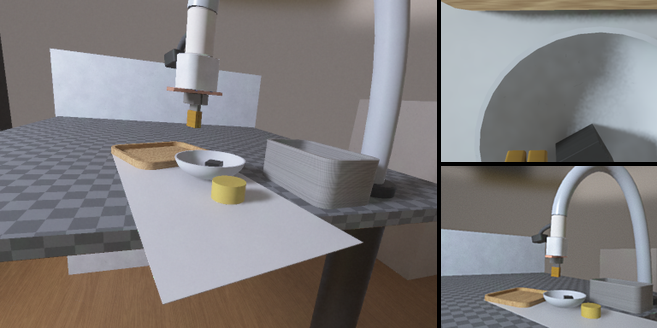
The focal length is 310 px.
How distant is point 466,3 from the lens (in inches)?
7.07

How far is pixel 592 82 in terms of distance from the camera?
202 millimetres

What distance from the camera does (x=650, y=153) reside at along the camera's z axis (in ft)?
0.69

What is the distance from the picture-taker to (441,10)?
0.20 metres

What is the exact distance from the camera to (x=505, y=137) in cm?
19.8

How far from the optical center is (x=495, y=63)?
0.20 meters

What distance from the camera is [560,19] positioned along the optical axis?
197 millimetres
